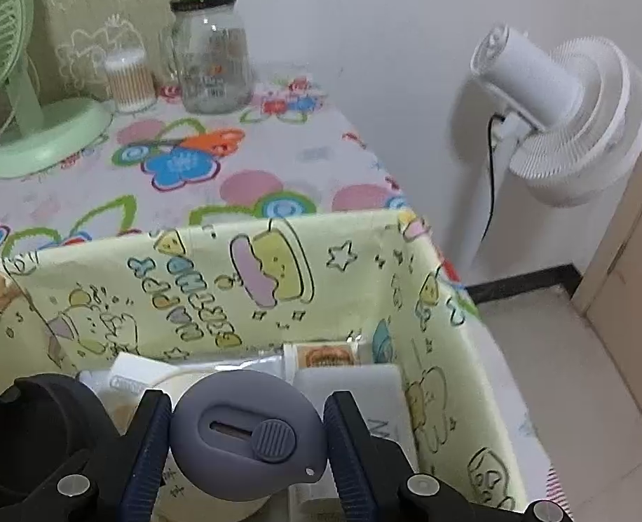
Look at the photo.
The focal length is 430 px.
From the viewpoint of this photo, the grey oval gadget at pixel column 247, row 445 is 4.2 inches away.
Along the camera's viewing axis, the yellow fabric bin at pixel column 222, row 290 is 7.4 inches out.
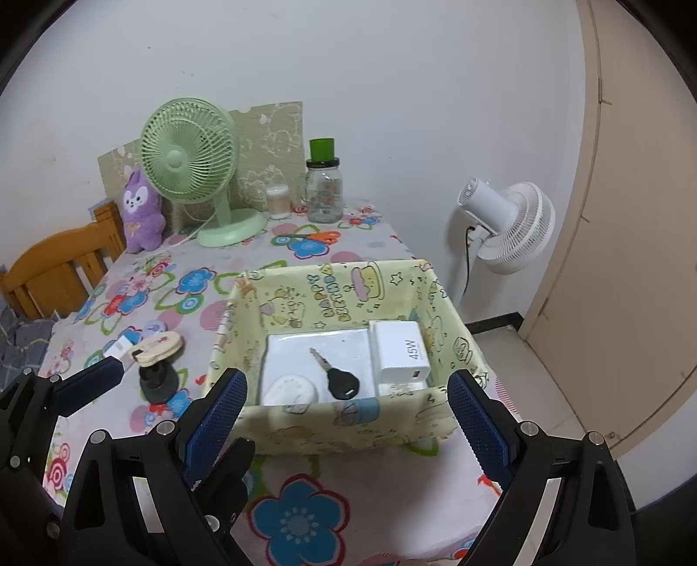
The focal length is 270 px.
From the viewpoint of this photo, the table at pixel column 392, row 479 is 7.5 inches away.
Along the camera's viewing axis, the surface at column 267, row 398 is 9.0 inches out.
